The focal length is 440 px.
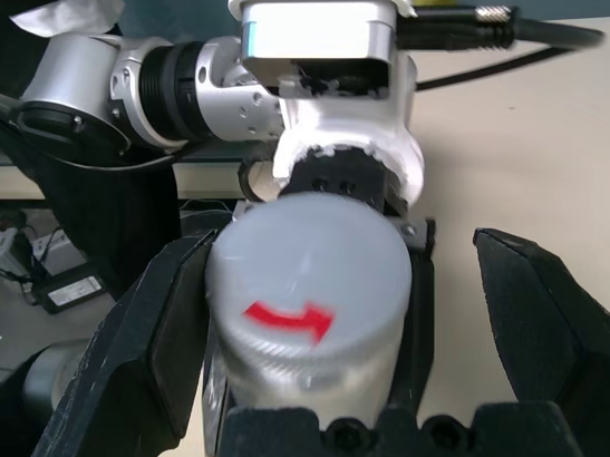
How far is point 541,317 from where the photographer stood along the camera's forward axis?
0.086m

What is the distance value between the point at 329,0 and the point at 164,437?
0.134m

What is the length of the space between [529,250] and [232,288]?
0.228 ft

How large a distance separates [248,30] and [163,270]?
9.2cm

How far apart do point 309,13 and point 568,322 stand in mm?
120

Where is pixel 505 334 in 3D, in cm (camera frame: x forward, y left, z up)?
(10.0, -4.6, -2.4)

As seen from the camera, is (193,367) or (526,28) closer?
(193,367)

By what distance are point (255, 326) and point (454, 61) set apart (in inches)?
19.88

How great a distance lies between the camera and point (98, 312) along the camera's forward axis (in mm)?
1054

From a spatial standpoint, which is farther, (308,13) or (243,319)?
(308,13)

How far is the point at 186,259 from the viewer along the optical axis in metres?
0.103

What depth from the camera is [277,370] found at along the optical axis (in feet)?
0.324

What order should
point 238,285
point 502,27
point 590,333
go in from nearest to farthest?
point 590,333
point 238,285
point 502,27

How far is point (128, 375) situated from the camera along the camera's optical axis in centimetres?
7.7

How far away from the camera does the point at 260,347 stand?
0.097 metres

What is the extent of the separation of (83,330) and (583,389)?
3.681ft

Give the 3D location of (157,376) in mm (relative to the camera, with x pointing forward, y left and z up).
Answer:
(80, 27, -27)

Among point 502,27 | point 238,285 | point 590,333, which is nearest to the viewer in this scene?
point 590,333

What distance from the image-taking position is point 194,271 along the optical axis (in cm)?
10.6

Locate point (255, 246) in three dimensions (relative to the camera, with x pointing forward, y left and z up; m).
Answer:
(0.115, 0.013, -0.005)

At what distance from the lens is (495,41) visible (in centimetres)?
16.3

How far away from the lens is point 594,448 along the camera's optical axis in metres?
0.073

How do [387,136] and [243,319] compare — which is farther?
[387,136]
